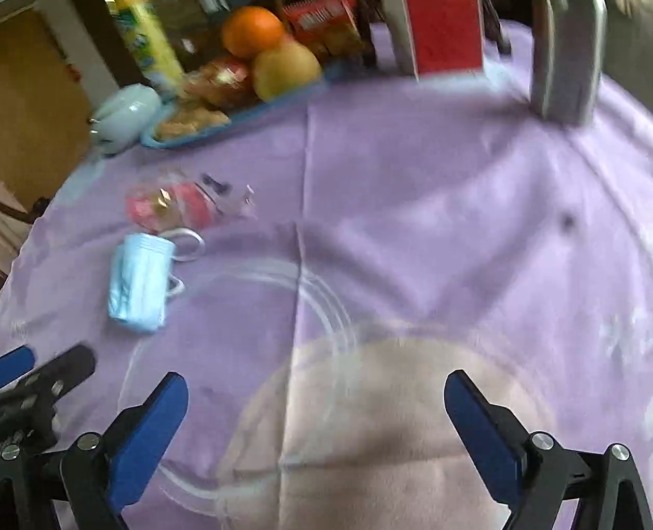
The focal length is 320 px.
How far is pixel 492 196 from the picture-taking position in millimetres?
184

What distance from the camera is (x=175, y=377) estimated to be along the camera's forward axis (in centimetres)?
10.2

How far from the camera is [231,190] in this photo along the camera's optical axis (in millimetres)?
220

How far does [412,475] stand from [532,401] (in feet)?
0.202

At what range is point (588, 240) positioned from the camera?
0.147 meters

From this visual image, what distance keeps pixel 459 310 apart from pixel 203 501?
0.157m

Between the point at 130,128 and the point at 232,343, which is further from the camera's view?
the point at 130,128

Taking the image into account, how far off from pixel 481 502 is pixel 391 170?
0.685 ft

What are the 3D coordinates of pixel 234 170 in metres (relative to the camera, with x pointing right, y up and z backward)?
(-0.083, 0.087, -0.274)

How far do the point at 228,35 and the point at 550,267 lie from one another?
39.6cm

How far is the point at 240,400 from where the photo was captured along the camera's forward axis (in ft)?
0.475

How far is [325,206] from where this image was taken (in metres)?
0.213

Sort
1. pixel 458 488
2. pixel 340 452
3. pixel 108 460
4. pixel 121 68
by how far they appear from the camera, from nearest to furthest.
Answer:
pixel 108 460, pixel 458 488, pixel 340 452, pixel 121 68

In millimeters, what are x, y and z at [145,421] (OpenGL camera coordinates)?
(-54, -46, -75)

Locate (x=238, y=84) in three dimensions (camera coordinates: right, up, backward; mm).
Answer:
(-102, 216, -328)

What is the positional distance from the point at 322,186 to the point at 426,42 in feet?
0.750

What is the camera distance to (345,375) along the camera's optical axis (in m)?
0.141

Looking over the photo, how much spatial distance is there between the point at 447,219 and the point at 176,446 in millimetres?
199

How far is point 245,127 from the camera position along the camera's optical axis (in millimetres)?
314

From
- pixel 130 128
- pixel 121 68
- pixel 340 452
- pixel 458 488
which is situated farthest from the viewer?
pixel 121 68

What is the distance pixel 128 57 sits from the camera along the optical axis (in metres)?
1.545

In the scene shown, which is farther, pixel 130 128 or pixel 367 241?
pixel 130 128

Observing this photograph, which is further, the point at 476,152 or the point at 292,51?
the point at 292,51
